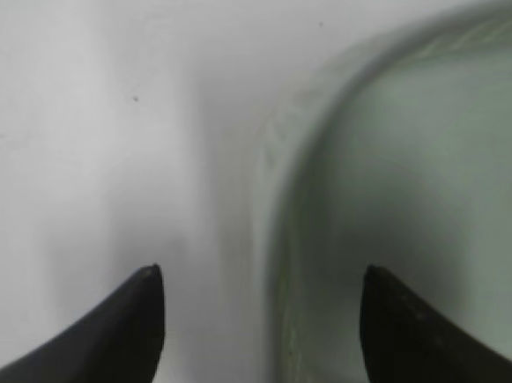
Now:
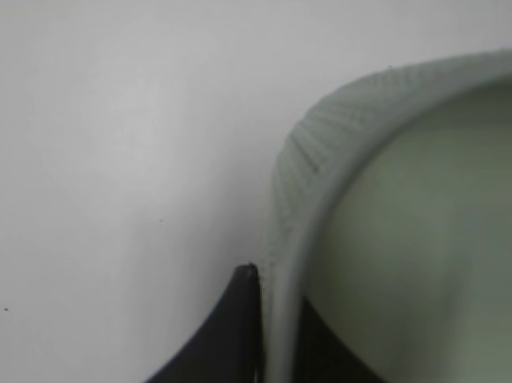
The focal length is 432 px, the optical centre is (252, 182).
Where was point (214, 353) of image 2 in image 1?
on the gripper
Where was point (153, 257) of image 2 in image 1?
out of view
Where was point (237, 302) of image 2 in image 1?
on the gripper
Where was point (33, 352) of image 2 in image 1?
out of view
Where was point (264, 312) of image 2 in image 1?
on the gripper
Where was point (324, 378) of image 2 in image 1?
on the gripper
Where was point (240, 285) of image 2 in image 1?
on the gripper
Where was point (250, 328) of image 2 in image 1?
on the gripper
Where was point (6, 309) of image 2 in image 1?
out of view
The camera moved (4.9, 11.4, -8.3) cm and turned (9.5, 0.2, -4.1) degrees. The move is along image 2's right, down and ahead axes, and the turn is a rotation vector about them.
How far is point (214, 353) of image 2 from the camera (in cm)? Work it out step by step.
Same point in image 1: it moves with the camera, so can't triangulate
Estimated depth: about 7.7 cm
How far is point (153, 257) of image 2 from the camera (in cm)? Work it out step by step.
Same point in image 1: out of view, so can't triangulate
Estimated depth: about 27.5 cm
